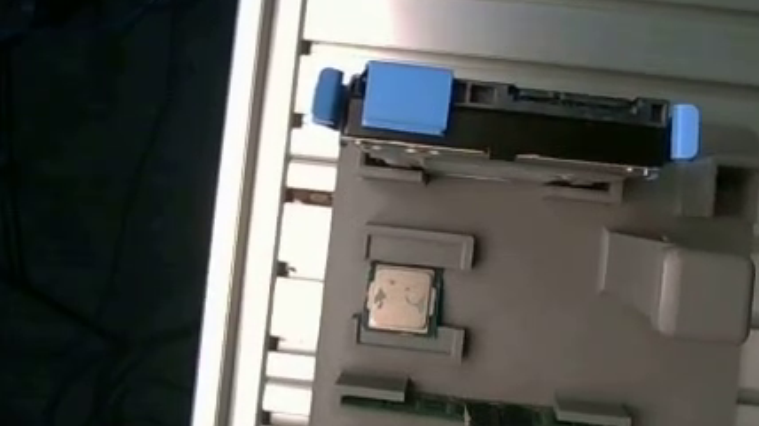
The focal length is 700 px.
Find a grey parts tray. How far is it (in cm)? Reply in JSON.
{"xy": [594, 311], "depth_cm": 36.2}
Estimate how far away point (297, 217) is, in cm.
37.6
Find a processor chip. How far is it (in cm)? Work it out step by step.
Position in the image: (401, 291)
Edges: (368, 296), (435, 302)
Size in pixels = sqrt((435 - 368)^2 + (302 - 296)^2) = 67 px
True size ≈ 3.4 cm
Distance = focal length * true size / size in pixels = 700 * 3.4 / 67 = 35.5 cm
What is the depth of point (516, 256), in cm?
36.3
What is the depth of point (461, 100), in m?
0.219
